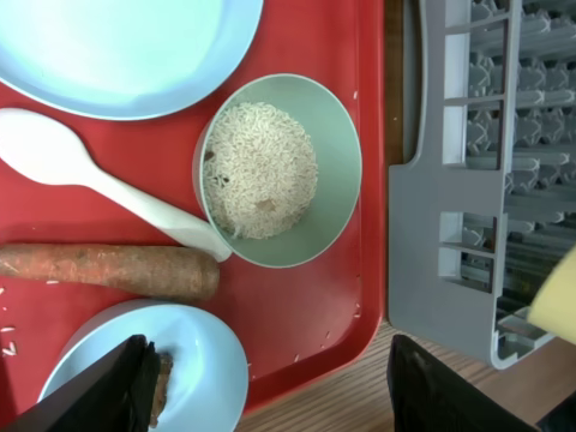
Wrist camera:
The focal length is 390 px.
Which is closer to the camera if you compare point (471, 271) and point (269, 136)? point (269, 136)
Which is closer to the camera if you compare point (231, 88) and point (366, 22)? point (231, 88)
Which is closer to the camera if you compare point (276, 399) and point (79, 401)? point (79, 401)
